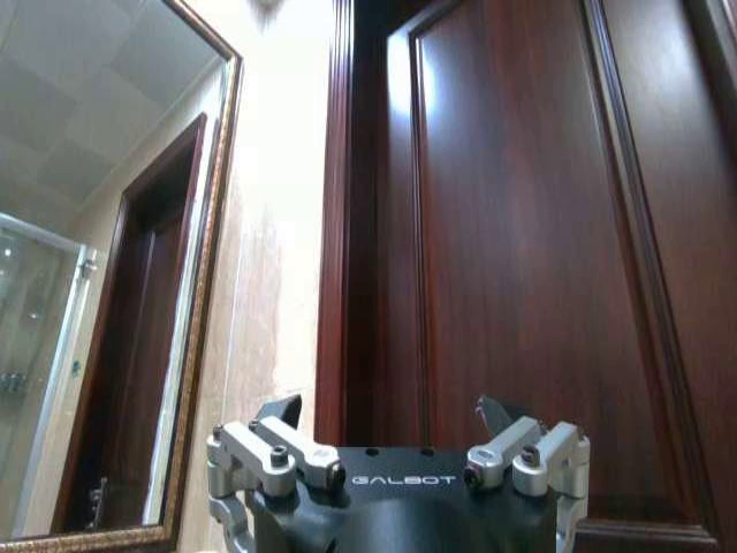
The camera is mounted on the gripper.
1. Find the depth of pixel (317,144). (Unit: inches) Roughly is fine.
About 42 in.
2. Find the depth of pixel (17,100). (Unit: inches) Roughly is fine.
About 69 in.
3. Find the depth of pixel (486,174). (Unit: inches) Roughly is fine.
About 32 in.
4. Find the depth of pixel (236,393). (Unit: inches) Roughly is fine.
About 40 in.
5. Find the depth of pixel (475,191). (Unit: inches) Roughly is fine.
About 33 in.
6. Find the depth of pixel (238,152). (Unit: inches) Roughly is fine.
About 50 in.
